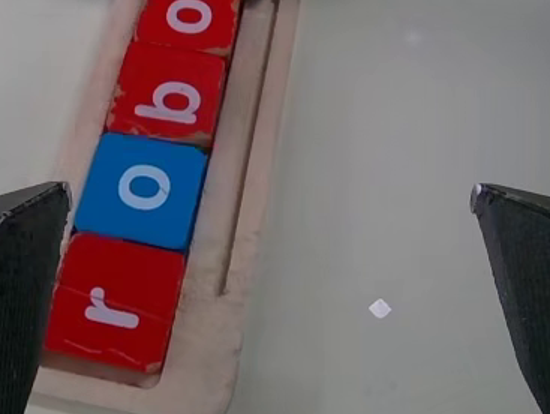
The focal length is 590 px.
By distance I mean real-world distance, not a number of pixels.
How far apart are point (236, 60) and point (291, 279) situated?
7.2cm

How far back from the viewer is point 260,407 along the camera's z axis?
0.15m

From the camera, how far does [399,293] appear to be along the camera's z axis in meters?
0.17

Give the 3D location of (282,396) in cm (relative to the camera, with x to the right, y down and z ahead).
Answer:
(0.2, 4.8, 15.4)

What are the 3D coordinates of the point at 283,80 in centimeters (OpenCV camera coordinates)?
(0.3, -4.0, 18.7)

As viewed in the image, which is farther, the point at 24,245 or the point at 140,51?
the point at 140,51

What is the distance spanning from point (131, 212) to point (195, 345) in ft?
0.13

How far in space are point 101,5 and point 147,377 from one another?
12.3 centimetres

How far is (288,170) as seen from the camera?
0.582 ft

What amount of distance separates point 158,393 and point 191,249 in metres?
0.04

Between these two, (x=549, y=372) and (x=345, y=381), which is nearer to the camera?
(x=549, y=372)

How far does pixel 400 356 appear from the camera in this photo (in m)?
0.16

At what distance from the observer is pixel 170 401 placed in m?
0.15

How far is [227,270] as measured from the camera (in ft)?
0.53

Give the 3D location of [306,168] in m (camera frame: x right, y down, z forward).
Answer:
(0.009, -0.012, 0.178)

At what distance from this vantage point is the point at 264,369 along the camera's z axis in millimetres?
156

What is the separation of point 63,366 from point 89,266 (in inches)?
1.00

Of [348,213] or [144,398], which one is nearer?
[144,398]

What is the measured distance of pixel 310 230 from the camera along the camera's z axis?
171 mm

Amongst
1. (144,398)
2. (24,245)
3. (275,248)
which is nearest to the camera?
(24,245)

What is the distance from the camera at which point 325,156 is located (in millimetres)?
181

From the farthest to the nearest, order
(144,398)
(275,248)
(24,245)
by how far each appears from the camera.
(275,248) → (144,398) → (24,245)

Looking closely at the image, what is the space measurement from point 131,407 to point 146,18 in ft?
0.38
